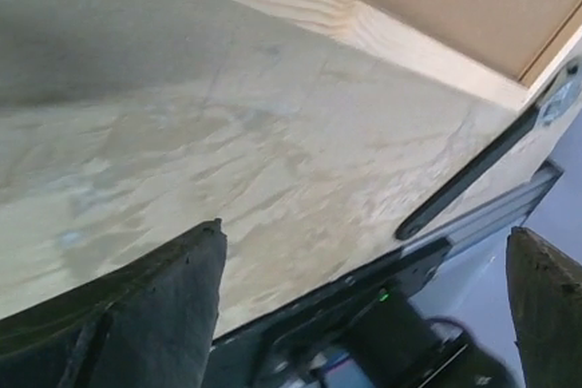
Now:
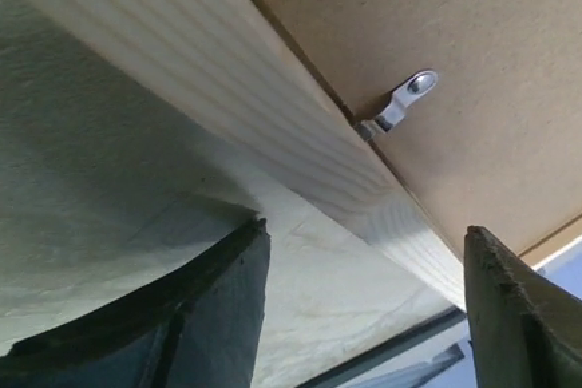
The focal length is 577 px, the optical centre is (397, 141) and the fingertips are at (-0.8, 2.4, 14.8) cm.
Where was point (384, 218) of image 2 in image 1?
[372, 32]
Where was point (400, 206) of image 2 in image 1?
[380, 19]
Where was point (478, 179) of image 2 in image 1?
out of view
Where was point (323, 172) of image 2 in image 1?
out of view
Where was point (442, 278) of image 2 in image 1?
[480, 86]
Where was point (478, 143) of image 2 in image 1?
out of view
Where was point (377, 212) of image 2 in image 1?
[357, 24]
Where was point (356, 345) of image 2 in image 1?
[440, 172]
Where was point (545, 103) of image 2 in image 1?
out of view
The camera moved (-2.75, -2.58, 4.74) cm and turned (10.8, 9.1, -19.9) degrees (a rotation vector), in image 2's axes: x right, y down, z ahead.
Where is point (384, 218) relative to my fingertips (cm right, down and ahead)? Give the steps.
In image 1: (372, 32)
Lens distortion: small
Without the rotation = (372, 32) rotated by (-10.8, -9.1, 19.9) degrees = (302, 122)
Parallax in y = 122 - 218 = -96 px
Pixels from centre = 122 - 141 = -19 px
Depth = (focal length × move down - pixels from centre × move ahead) / parallax = (577 × (-2.58) - (-19) × 4.74) / (-96) = (-1488.66 - (-90.06)) / (-96) = -1398.6 / (-96) = 14.6 cm
Right of the camera = (x - centre x) × depth / focal length = (384 - 397) × 14.6 / 577 = -0.3 cm
Down from the camera = (y - centre y) × depth / focal length = (218 - 141) × 14.6 / 577 = 1.9 cm
From the fingertips = (right, down, depth) - fingertips = (-0.3, 1.9, 14.6) - (-0.8, 2.4, 14.8) = (0.5, -0.5, -0.2) cm
Would the fingertips close on that exact spot? yes
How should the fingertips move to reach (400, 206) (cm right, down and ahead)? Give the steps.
In image 1: (380, 19)
Lens distortion: small
Without the rotation = (380, 19) rotated by (-10.8, -9.1, 19.9) degrees = (314, 113)
Parallax in y = 113 - 206 = -93 px
Pixels from centre = 113 - 141 = -28 px
Depth = (focal length × move down - pixels from centre × move ahead) / parallax = (577 × (-2.58) - (-28) × 4.74) / (-93) = (-1488.66 - (-132.72)) / (-93) = -1355.94 / (-93) = 14.6 cm
Right of the camera = (x - centre x) × depth / focal length = (400 - 397) × 14.6 / 577 = 0.1 cm
Down from the camera = (y - centre y) × depth / focal length = (206 - 141) × 14.6 / 577 = 1.6 cm
From the fingertips = (right, down, depth) - fingertips = (0.1, 1.6, 14.6) - (-0.8, 2.4, 14.8) = (0.9, -0.8, -0.2) cm
Would the fingertips close on that exact spot? yes
